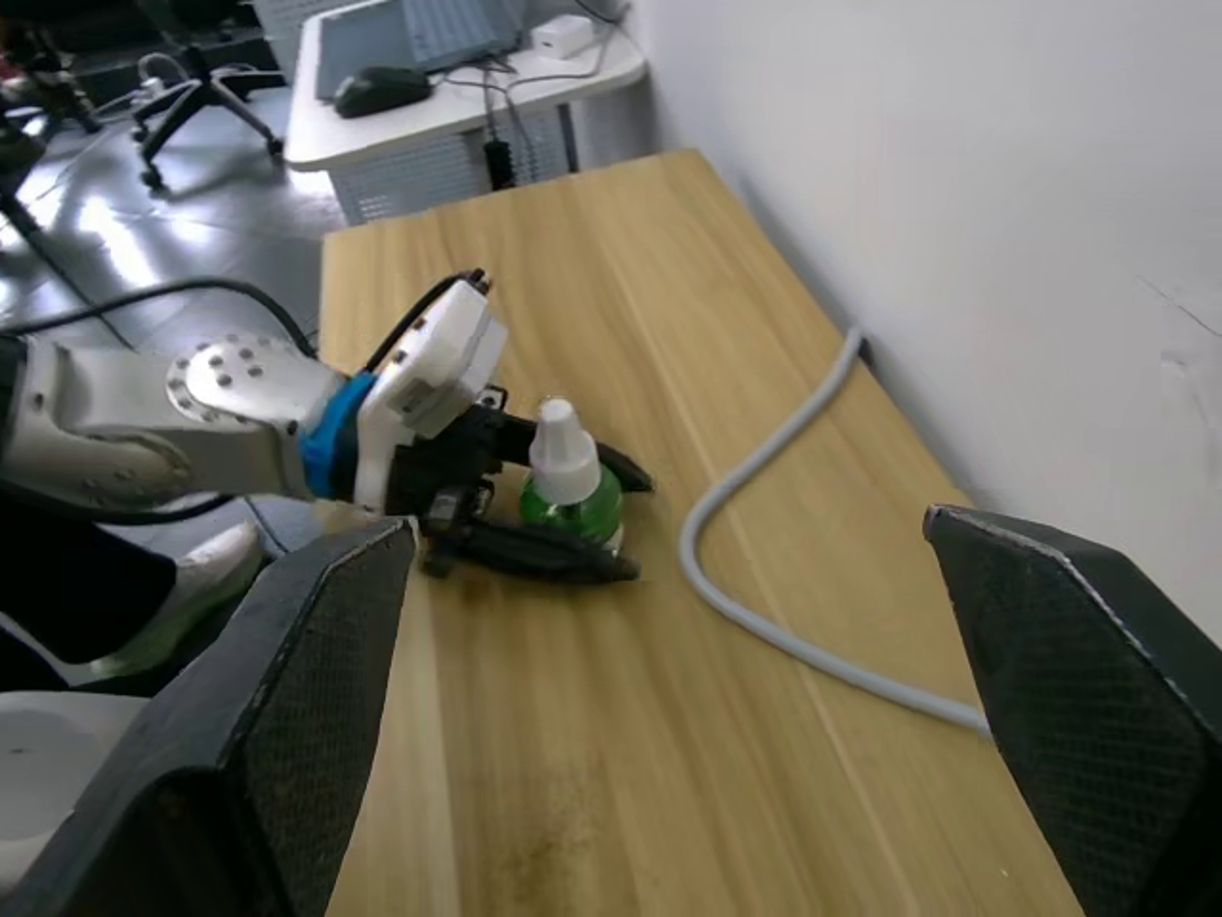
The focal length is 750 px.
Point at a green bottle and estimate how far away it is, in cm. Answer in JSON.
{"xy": [569, 491], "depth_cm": 31.5}
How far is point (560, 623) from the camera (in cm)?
31.3
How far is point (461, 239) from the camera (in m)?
0.531
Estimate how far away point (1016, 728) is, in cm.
8.2
